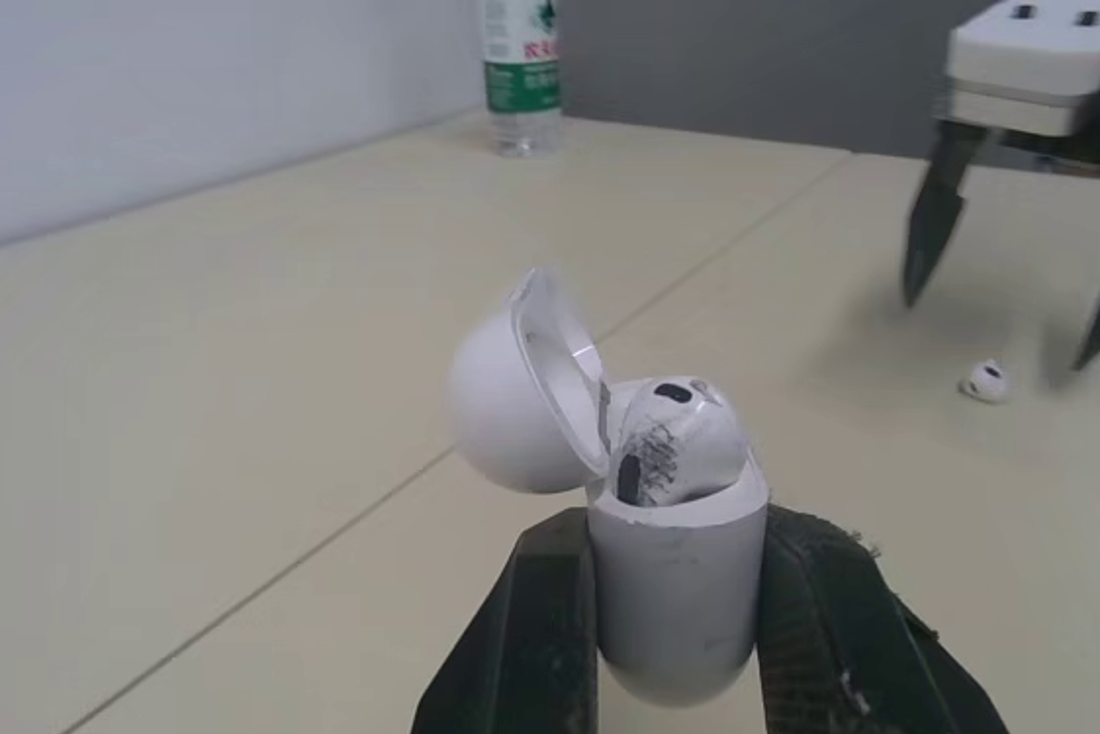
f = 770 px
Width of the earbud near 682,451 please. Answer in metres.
approx. 0.013 m

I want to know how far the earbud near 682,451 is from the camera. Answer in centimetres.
approx. 7.8 cm

